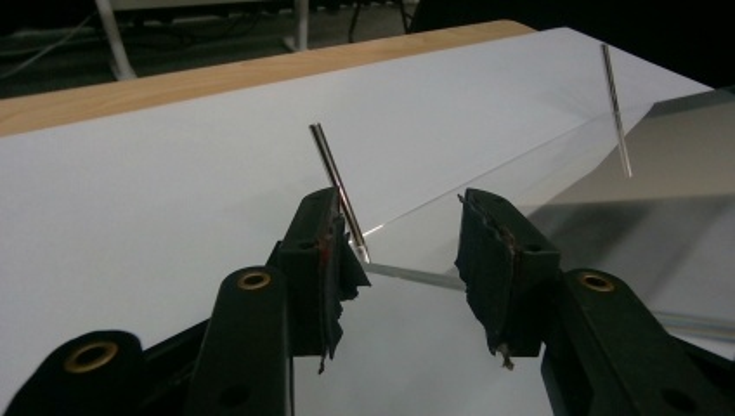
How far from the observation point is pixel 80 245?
183mm

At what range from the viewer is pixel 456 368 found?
0.166m

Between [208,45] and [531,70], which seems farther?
[208,45]

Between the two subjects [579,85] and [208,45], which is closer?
[579,85]

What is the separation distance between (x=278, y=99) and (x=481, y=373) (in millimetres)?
247

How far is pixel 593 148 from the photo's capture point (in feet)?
1.054

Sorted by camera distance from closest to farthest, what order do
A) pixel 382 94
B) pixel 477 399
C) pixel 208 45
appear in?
pixel 477 399 → pixel 382 94 → pixel 208 45

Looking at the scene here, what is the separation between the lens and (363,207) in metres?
0.230

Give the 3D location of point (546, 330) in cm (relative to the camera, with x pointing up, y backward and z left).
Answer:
(-2.5, -7.6, -3.6)

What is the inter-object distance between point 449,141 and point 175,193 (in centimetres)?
19.8

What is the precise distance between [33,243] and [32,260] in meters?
0.012

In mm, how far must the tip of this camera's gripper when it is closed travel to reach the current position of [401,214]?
117

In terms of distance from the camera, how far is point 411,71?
0.380 m

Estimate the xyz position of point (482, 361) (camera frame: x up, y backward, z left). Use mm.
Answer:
(-69, -170, -52)

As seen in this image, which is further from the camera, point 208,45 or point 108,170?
point 208,45

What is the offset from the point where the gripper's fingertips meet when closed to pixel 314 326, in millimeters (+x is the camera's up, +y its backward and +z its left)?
(-17, 35, 21)

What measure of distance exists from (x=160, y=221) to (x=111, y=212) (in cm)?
2.6

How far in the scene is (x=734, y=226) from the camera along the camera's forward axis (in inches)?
10.59

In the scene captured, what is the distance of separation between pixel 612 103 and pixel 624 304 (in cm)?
39.8

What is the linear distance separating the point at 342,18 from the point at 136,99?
2267mm

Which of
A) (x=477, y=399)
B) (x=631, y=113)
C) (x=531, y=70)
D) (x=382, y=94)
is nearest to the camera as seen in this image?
(x=477, y=399)

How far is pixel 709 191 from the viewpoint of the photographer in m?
0.297

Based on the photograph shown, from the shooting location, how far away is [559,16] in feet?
2.910

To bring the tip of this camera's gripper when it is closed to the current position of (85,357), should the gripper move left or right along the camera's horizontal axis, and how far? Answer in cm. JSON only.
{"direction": "left", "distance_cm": 5.2}

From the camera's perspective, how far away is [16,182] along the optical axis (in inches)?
8.10

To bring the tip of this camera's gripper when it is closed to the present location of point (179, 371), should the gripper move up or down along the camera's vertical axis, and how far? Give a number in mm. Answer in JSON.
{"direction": "down", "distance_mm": 21}

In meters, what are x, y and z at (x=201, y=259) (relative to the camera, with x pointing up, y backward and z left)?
(-0.025, -0.188, 0.083)
